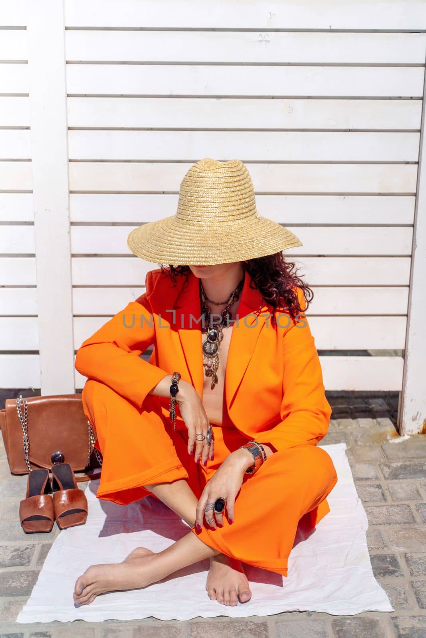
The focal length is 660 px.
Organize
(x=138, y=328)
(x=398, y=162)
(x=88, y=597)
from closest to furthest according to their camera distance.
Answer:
(x=88, y=597) < (x=138, y=328) < (x=398, y=162)

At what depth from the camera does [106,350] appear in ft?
9.65

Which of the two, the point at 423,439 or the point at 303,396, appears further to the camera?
the point at 423,439

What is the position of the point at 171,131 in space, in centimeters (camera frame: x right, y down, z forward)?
(-23, -104, 365)

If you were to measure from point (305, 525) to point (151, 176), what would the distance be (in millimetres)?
2040

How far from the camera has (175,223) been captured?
287 centimetres

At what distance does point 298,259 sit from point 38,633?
237cm

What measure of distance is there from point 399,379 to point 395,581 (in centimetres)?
157

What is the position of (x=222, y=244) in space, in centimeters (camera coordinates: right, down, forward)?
(4, -30, 265)

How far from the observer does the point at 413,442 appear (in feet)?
12.9

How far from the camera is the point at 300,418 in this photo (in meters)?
2.72

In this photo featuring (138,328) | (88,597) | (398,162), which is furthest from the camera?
(398,162)

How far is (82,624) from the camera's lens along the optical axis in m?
2.49

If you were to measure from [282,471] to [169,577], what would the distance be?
27.6 inches

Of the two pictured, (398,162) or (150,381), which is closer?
(150,381)

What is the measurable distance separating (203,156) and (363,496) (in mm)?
2023

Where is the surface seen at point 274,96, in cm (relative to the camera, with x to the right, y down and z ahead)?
(33, -122, 361)

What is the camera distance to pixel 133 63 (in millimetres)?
3564

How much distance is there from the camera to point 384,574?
9.06ft

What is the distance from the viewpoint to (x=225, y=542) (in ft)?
8.23

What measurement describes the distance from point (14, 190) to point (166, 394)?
66.3 inches

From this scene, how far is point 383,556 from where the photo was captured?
113 inches

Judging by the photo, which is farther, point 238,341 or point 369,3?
point 369,3
